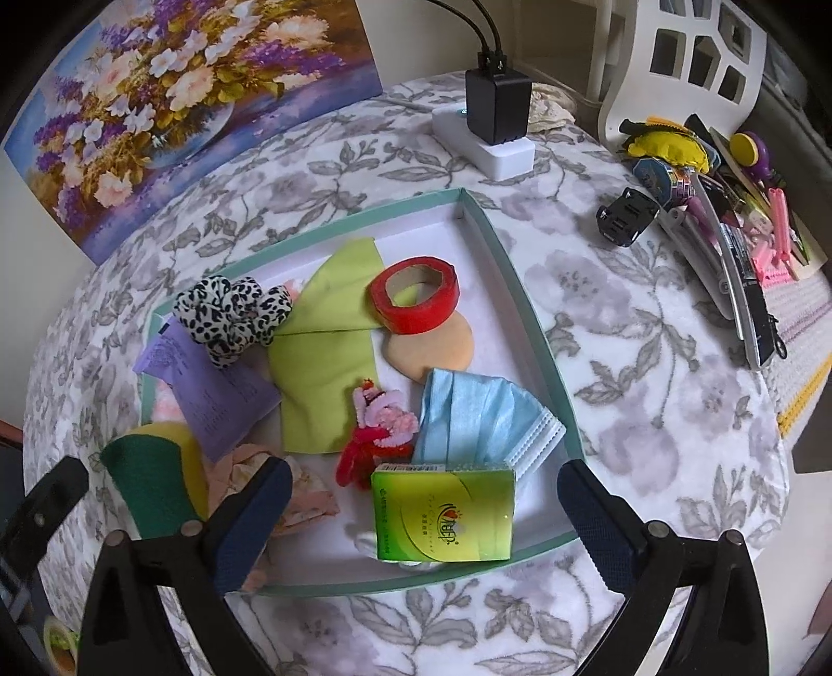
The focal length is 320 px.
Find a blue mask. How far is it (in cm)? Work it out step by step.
Position in the image: (475, 418)
Opposite edges: (421, 410), (554, 447)
Apparent size = √((554 − 421)² + (447 − 410)²) = 138 px
True size ≈ 7.2 cm
Depth = focal length × true size ÷ apparent size = 320 × 7.2 ÷ 138 = 16.7 cm
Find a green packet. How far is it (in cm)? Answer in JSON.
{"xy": [434, 512], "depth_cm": 12.9}
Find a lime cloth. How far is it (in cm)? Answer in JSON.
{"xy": [322, 358], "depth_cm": 19.5}
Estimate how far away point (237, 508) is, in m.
0.07
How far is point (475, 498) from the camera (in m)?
0.13
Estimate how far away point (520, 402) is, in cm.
15.7
